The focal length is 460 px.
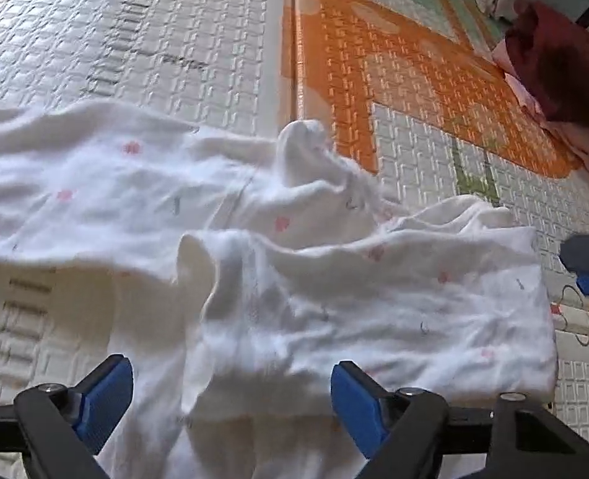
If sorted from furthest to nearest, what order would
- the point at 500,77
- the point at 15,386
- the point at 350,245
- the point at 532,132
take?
the point at 500,77 → the point at 532,132 → the point at 350,245 → the point at 15,386

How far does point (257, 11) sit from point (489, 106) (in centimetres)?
23.8

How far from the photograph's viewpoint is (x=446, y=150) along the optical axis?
34.2 centimetres

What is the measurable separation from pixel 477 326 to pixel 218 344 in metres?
0.138

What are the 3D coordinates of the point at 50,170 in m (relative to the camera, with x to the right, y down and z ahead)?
(-0.115, -0.034, 0.197)

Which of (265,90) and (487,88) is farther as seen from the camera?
(487,88)

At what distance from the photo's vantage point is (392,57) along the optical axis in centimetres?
37.9

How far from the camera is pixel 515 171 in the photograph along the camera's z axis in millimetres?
376

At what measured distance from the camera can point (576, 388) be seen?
0.285 meters

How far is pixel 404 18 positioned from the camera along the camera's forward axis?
1.515 feet

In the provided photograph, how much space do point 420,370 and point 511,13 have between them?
64.1 centimetres

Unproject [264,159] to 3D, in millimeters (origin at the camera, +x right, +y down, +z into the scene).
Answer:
(-16, -43, 247)

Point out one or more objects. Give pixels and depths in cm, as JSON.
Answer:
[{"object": "patterned play mat", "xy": [171, 22], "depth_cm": 29.3}, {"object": "white baby garment", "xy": [121, 196], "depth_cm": 19.7}]

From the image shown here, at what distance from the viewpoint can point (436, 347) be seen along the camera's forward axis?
22.3 centimetres

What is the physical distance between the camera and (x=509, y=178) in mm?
365

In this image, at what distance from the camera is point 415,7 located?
0.494m

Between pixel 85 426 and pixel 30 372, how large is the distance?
91 mm

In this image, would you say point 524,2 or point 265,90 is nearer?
point 265,90
